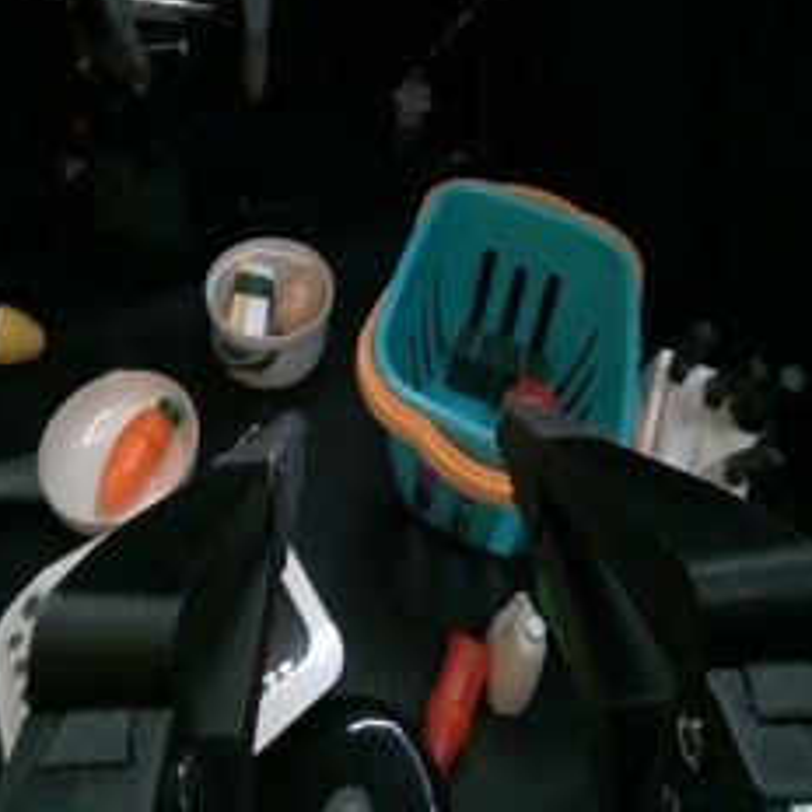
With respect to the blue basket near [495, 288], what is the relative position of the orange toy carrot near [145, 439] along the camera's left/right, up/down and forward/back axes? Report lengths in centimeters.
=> Left 29.9 cm, down 10.0 cm, back 11.4 cm
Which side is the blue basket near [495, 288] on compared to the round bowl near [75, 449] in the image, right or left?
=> Right
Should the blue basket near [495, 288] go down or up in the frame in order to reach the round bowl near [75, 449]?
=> Down
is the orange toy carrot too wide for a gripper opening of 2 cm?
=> Yes
